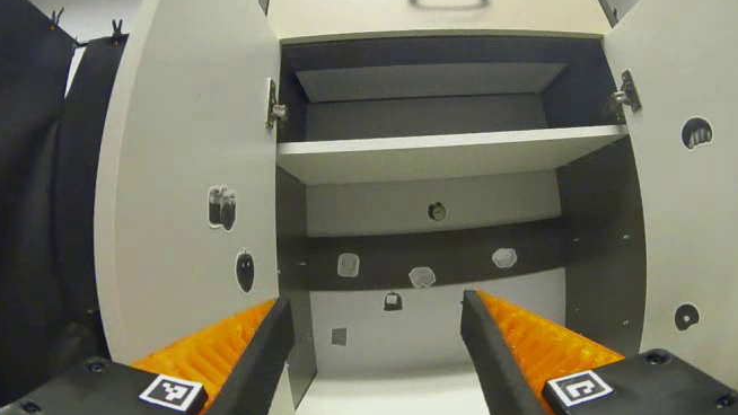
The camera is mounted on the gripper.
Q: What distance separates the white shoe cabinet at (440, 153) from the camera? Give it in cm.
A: 48 centimetres.
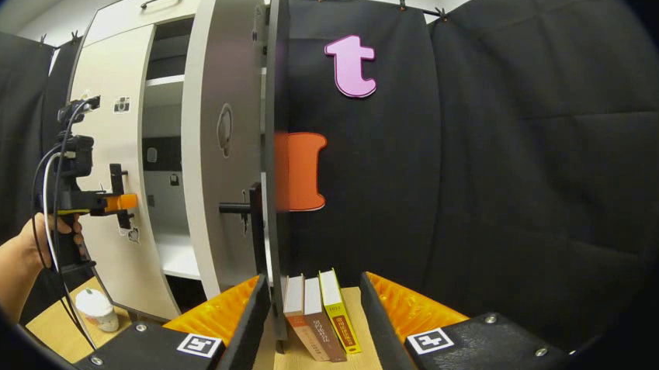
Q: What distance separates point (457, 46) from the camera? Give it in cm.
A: 56 centimetres.
